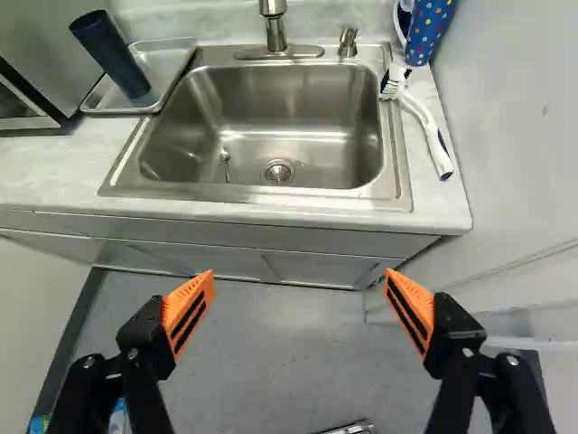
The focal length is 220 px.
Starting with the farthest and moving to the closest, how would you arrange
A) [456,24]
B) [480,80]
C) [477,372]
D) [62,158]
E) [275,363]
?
[275,363]
[62,158]
[456,24]
[480,80]
[477,372]

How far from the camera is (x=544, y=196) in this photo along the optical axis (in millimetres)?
231

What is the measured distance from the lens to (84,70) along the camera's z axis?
0.544m

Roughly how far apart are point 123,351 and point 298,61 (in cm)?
70.4

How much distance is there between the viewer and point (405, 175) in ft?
1.355

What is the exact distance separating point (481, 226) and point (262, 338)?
1.052 m

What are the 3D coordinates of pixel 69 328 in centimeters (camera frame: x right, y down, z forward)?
(-122.6, 54.8, 112.5)

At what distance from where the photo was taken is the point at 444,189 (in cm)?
39.5

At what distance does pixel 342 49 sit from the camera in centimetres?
56.6

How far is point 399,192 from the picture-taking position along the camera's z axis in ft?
1.310

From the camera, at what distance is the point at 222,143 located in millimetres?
740

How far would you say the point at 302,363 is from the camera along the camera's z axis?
1035mm

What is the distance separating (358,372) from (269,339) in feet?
1.482

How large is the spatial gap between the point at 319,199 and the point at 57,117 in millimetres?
676

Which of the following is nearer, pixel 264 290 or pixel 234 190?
pixel 234 190

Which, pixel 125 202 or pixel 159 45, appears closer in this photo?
pixel 125 202

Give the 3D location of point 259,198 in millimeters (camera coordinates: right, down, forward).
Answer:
(-74, -55, 422)

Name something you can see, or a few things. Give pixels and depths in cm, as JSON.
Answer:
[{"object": "metal sink", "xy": [271, 117], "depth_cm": 72.6}, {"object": "shallow metal tray", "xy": [172, 61], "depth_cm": 64.6}, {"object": "dark blue cup", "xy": [113, 53], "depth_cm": 48.5}, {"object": "faucet", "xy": [275, 28], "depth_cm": 55.4}, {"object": "dotted blue cup", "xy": [430, 28], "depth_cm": 46.7}, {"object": "white brush", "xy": [420, 114], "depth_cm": 46.3}]
